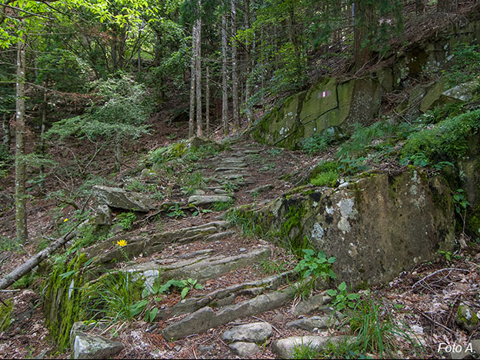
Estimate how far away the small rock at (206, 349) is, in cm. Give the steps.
Edges: (196, 350), (214, 348)
True size ≈ 15.9 cm
Size in pixels = √((214 - 196)² + (350 - 348)²) = 18 px
Focal length ≈ 260 px
Depth = focal length · true size / size in pixels = 260 · 15.9 / 18 = 229.7 cm
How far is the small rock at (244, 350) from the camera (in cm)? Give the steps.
Edges: (228, 347), (259, 349)
True size ≈ 26.4 cm
Size in pixels = √((259 - 228)² + (349 - 347)²) = 31 px
Depth = focal length · true size / size in pixels = 260 · 26.4 / 31 = 221.4 cm
